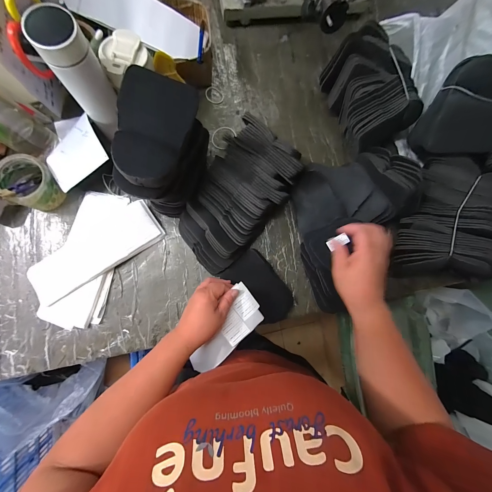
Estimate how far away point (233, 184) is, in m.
0.43
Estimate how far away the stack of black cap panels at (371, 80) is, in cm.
52.8
